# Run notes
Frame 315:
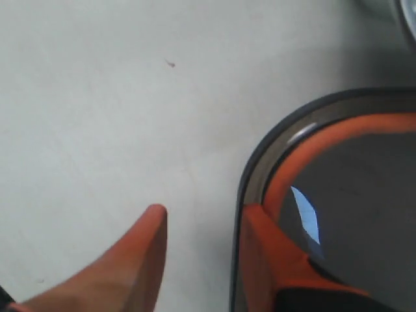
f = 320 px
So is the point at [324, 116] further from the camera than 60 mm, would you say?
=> yep
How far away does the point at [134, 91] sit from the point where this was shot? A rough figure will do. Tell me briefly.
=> Roughly 148 mm.
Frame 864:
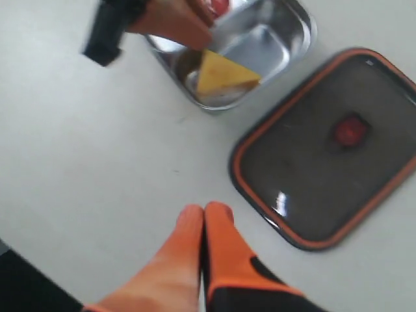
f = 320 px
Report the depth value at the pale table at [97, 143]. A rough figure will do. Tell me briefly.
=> Estimated at 378 mm.
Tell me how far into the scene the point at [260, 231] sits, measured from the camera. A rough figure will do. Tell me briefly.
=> Roughly 353 mm.
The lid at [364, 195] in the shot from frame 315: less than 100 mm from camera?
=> nope
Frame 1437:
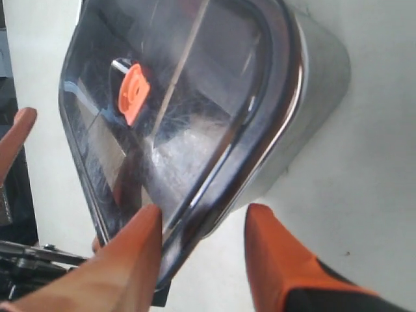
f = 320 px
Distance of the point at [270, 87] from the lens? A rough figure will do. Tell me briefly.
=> Estimated at 114 mm.
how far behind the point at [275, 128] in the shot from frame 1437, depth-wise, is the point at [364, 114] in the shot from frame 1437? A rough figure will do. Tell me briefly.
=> Roughly 59 mm.
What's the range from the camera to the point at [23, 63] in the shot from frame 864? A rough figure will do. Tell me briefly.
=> Roughly 401 mm from the viewpoint.
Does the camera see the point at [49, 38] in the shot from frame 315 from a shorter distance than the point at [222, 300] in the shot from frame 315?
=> yep
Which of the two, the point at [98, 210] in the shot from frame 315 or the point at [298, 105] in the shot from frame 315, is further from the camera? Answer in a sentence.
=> The point at [98, 210] in the shot from frame 315 is deeper.
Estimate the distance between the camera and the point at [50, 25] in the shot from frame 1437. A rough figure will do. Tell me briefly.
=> Depth: 540 mm.
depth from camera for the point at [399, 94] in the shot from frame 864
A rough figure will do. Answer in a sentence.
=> I'd say 371 mm.
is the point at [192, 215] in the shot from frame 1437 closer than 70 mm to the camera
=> nope
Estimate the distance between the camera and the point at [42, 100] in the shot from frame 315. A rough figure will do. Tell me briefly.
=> 152 mm or so.
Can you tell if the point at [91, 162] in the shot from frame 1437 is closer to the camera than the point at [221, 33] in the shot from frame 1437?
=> nope
